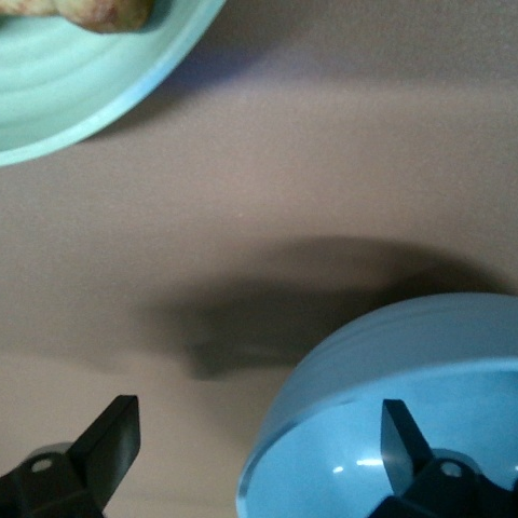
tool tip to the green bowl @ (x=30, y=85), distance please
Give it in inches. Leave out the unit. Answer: 5.3
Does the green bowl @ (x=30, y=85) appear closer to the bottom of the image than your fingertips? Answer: no
